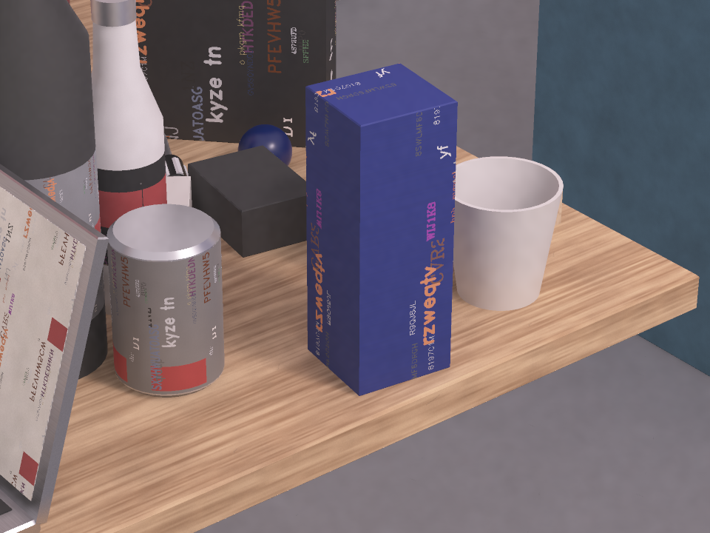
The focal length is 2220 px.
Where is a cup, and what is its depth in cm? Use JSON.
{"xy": [503, 238], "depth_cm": 153.5}
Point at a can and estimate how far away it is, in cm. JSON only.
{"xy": [166, 300], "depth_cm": 143.3}
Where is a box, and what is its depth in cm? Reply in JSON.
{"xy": [380, 226], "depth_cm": 142.1}
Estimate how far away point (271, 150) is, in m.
1.723
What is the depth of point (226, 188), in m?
1.651
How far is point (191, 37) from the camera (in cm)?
176.4
